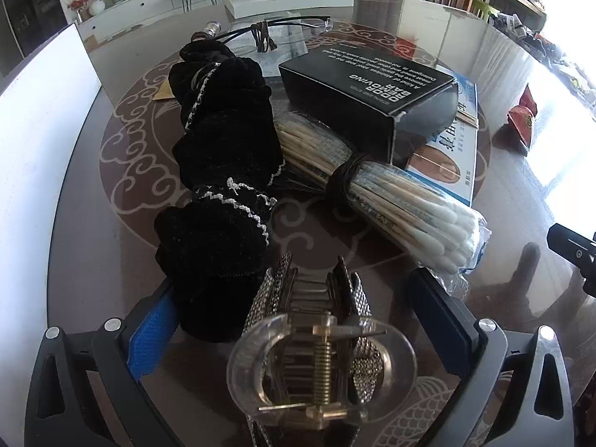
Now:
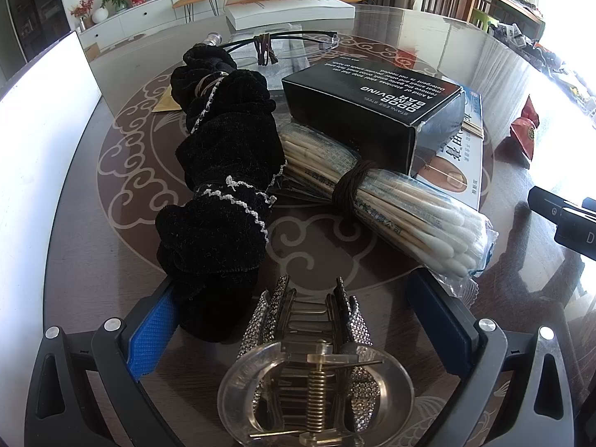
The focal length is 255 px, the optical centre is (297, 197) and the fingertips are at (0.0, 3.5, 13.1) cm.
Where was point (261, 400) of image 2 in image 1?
[266, 378]
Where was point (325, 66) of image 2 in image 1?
[322, 53]
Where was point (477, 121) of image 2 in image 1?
[472, 110]
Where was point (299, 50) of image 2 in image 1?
[297, 35]
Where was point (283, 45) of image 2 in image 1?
[282, 31]
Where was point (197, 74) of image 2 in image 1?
[193, 68]
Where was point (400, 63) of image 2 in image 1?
[399, 50]
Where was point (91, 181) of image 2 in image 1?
[93, 169]
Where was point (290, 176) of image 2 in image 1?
[287, 167]
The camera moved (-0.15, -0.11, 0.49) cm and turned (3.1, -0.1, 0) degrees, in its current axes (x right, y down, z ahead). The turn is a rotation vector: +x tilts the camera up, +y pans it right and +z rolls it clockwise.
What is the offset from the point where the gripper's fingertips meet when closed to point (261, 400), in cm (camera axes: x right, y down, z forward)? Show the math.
Match in image 1: (266, 378)
Lens distortion: too large to triangulate
Depth ≈ 5.7 cm
Right of the camera ≈ -1.1 cm
Down from the camera ≈ 6.0 cm
Offset = (right, down, depth) - fingertips = (-1.1, 6.0, 5.7) - (0.0, 3.5, 13.1) = (-1.1, 2.5, -7.4) cm
If I closed now, would that point be between the fingertips? no
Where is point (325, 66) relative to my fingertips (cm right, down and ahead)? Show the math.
Match in image 1: (322, 53)
Lens distortion: too large to triangulate
Depth ≈ 15.7 cm
Right of the camera ≈ 1.9 cm
Down from the camera ≈ -9.0 cm
Offset = (right, down, depth) - fingertips = (1.9, -9.0, 15.7) - (0.0, 3.5, 13.1) = (1.9, -12.5, 2.6) cm
If I closed now, would that point be between the fingertips? no
